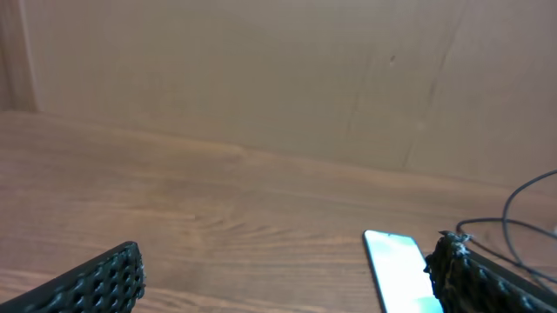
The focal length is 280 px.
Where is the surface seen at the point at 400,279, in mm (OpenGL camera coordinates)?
(146, -147, -338)

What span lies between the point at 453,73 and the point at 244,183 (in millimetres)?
463

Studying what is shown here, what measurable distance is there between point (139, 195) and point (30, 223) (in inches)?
4.89

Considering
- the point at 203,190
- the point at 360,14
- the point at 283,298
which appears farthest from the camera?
the point at 360,14

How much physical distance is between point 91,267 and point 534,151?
82.5 centimetres

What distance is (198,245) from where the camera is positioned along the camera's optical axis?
1.139 ft

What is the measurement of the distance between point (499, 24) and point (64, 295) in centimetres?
70.2

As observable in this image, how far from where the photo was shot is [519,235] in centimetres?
47.9

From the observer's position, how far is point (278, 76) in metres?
0.567

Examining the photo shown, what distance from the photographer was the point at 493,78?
55.9 centimetres

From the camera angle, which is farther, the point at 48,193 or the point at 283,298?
the point at 48,193

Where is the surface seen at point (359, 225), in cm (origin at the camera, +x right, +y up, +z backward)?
(12.4, -10.5, -43.3)

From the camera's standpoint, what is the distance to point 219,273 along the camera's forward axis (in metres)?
0.315

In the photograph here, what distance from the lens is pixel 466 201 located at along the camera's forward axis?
1.831ft

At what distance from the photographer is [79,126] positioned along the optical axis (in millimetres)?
587

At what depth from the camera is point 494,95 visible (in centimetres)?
57.3

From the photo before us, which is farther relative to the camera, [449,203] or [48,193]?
[449,203]

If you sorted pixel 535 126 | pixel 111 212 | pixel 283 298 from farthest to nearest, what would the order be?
1. pixel 535 126
2. pixel 111 212
3. pixel 283 298

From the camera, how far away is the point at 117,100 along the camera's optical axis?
0.596 meters

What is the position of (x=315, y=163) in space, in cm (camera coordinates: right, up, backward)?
(7.7, -1.5, -60.5)

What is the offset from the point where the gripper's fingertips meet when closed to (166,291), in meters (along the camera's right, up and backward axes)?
(-0.113, -0.102, -0.189)

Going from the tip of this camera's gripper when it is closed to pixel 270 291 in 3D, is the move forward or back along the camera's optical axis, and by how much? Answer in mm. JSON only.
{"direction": "forward", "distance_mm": 209}

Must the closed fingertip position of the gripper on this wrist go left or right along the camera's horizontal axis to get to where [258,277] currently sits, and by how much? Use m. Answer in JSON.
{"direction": "left", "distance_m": 0.022}

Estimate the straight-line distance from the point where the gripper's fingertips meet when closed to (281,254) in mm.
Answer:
275

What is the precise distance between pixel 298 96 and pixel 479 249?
407 millimetres

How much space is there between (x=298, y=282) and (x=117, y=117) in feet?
1.723

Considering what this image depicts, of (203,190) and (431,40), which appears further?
(431,40)
